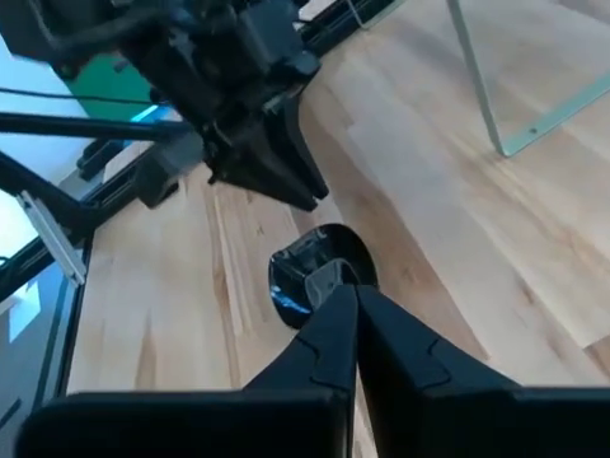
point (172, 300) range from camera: 43.7cm
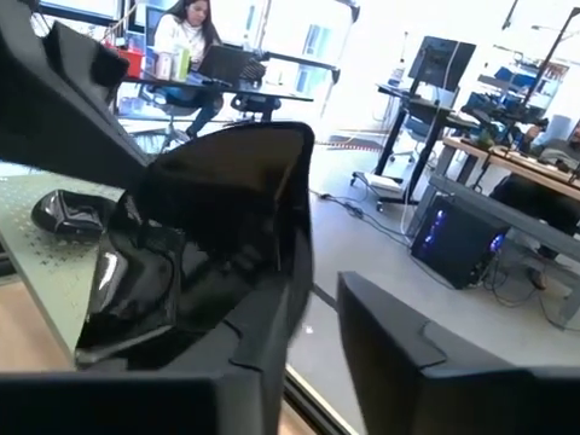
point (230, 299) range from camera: 14.5cm
